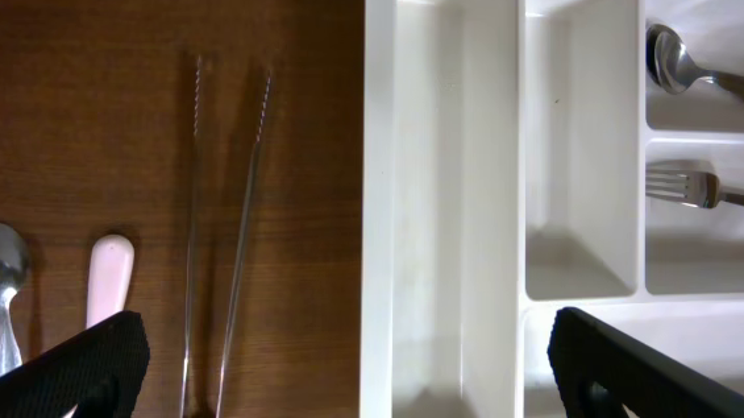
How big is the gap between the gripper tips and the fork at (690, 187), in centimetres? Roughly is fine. The fork at (690, 187) is 32 centimetres away.
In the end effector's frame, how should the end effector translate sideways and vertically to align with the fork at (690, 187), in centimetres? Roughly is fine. The sideways and vertical offset from the gripper's axis to the fork at (690, 187) is 24 centimetres to the right and 6 centimetres down.
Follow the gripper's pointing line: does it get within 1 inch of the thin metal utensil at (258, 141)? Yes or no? No.
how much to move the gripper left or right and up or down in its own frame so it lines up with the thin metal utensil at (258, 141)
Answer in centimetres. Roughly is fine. Shift 6 centimetres to the left and 2 centimetres down.
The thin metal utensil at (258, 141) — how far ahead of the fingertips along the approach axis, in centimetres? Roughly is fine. 17 centimetres more.
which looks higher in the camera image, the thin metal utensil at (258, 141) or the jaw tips The thin metal utensil at (258, 141) is higher in the camera image.
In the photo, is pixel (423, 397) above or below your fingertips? In the photo, pixel (423, 397) is below the fingertips.
